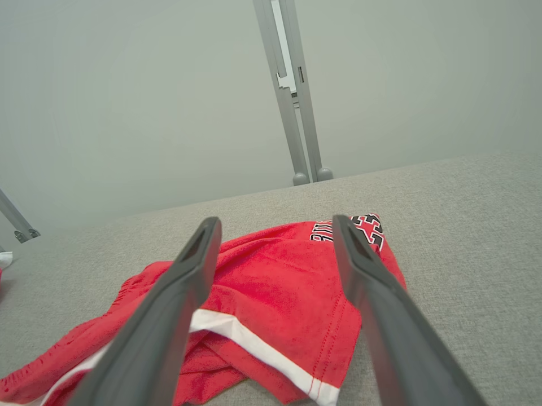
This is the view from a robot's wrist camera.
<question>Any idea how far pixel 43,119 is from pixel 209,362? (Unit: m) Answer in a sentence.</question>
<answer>My estimate is 0.886 metres.</answer>
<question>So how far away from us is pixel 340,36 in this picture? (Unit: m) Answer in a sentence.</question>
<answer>The camera is 0.603 metres from pixel 340,36.</answer>
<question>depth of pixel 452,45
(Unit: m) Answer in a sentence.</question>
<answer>I'd say 0.586 metres.</answer>
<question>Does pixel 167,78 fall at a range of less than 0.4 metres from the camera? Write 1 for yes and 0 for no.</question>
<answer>0</answer>
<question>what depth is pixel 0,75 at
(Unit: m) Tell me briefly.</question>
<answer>Close to 0.699 metres.</answer>
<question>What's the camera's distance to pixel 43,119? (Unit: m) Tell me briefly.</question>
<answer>0.757 metres from the camera.</answer>
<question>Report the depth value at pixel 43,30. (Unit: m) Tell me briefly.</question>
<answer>Looks like 0.639 metres.</answer>
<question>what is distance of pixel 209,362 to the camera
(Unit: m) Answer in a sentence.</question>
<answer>That's 0.208 metres.</answer>
